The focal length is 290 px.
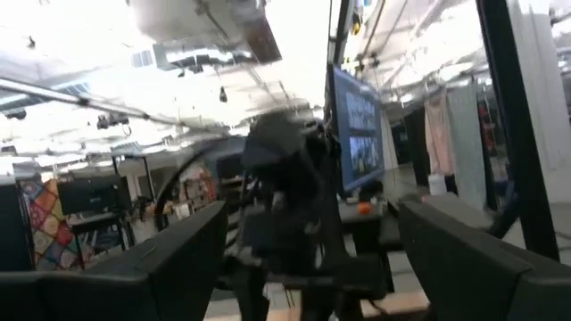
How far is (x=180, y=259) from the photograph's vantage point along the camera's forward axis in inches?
2.71

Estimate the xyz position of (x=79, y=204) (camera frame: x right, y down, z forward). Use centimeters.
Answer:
(-248.6, 49.5, 341.7)

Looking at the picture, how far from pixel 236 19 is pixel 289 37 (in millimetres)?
834

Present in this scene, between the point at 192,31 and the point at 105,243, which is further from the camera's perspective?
the point at 105,243

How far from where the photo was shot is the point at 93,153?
4.788 m

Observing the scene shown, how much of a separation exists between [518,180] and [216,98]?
5270mm

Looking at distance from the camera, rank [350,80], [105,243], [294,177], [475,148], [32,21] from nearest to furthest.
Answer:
1. [294,177]
2. [350,80]
3. [32,21]
4. [475,148]
5. [105,243]

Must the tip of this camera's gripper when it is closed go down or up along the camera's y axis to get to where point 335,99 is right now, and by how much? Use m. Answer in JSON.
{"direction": "up", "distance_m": 0.218}

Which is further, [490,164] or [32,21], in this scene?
[490,164]

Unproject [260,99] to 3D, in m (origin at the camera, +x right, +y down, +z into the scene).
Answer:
(-0.505, -1.185, 5.378)

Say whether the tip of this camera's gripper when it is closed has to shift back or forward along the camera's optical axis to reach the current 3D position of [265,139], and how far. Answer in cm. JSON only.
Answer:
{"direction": "forward", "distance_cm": 17.2}

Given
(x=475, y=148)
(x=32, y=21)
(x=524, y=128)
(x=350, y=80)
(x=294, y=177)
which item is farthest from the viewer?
(x=475, y=148)

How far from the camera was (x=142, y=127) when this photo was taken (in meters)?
5.040

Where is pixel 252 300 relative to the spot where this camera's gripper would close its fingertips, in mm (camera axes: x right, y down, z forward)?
(-44, 111, 162)

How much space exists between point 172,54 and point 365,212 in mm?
3477

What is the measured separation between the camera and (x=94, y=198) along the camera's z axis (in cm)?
350.8

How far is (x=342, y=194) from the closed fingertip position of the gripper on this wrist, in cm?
80.2

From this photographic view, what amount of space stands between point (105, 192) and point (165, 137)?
1.768 metres

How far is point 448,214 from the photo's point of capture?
1002 mm

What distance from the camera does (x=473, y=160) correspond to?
3694mm

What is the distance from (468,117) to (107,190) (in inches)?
184.32

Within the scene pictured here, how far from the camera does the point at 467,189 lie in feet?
12.437

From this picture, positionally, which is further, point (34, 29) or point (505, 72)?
point (34, 29)

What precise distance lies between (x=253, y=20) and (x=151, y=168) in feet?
10.783

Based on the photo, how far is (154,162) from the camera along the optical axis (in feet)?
16.635

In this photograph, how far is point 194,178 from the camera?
5.305 m

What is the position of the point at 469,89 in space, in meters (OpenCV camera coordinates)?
(2.307, -0.935, 3.640)
